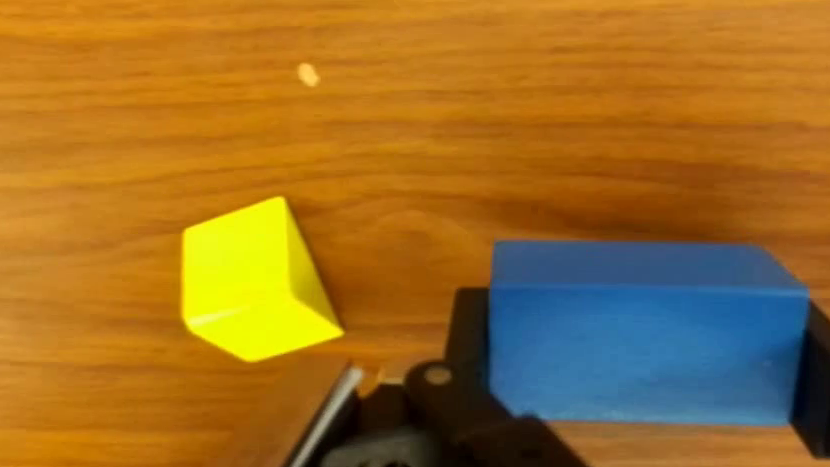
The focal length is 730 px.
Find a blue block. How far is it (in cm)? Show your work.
Location: (646, 333)
Endpoints: (489, 329), (802, 336)
Span in the image = sqrt((802 - 489)^2 + (336 - 329)^2) = 313 px
Actual span: about 6.1 cm
Depth = focal length * actual span / span in the image = 730 * 6.1 / 313 = 14.2 cm
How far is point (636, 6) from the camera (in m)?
0.175
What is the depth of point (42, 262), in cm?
20.4
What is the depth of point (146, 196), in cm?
19.6
